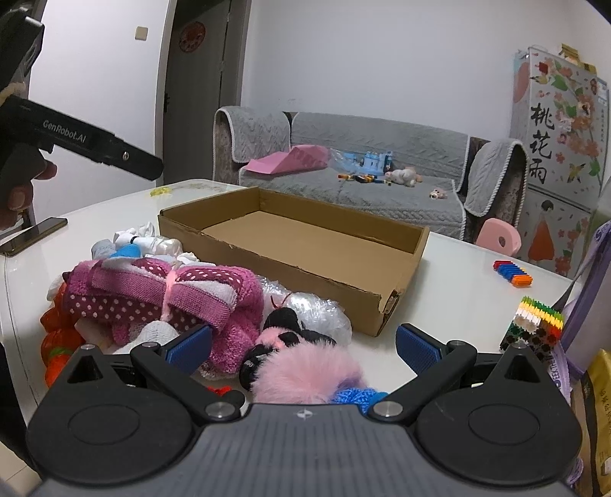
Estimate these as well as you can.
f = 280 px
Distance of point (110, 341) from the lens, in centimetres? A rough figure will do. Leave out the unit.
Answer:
16
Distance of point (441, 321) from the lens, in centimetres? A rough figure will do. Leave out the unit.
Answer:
27
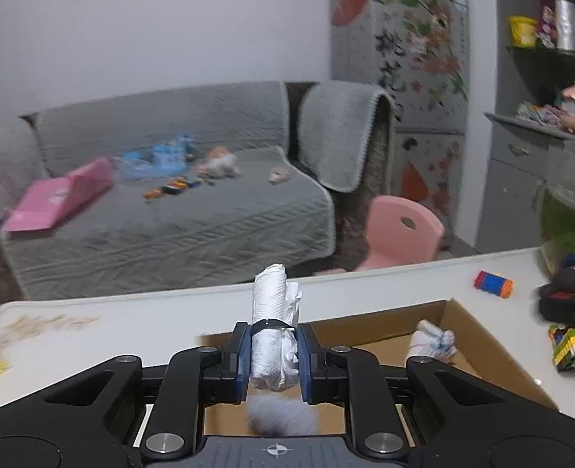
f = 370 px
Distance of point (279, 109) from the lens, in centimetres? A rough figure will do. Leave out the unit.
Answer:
159
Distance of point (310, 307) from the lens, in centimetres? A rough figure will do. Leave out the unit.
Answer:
53
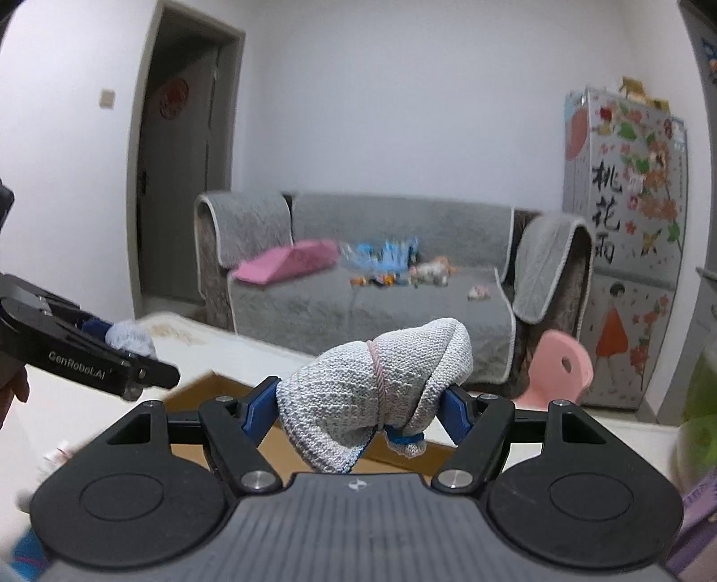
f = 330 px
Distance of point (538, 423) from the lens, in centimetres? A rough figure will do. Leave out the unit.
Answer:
8
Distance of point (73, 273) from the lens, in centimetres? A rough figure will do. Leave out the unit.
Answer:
111
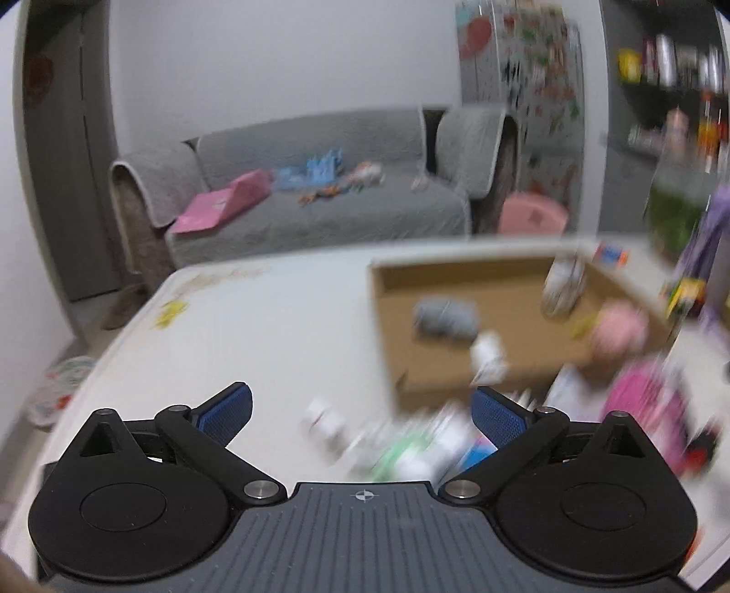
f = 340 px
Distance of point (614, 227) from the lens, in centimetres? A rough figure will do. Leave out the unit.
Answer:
117
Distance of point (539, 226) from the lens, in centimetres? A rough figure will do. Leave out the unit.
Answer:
87
